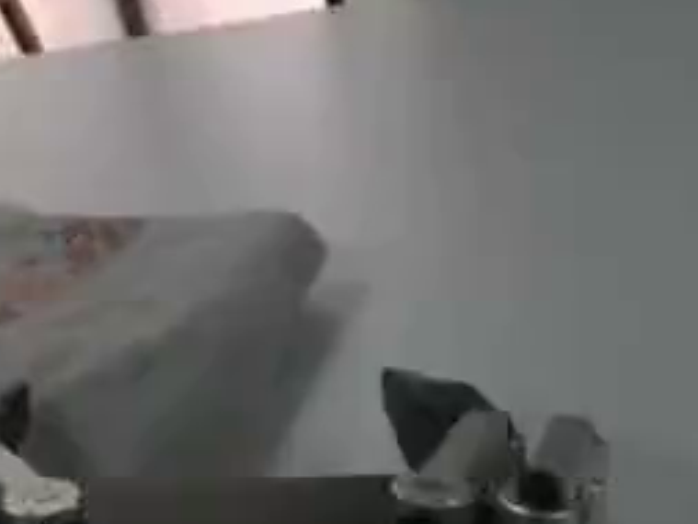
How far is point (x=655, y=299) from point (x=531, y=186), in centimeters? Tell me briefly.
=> About 8.1 centimeters apart.
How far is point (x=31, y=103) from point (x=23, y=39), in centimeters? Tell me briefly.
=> About 116.1 centimeters apart.
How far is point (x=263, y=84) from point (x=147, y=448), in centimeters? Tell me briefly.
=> About 30.0 centimeters apart.
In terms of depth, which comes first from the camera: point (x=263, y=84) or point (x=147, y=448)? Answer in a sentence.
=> That's point (x=147, y=448).
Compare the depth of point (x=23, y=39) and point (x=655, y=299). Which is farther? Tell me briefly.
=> Probably point (x=23, y=39).
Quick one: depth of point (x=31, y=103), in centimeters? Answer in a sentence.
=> That's 56.1 centimeters.
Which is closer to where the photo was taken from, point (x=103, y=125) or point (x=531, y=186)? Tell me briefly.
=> Point (x=531, y=186), by the look of it.
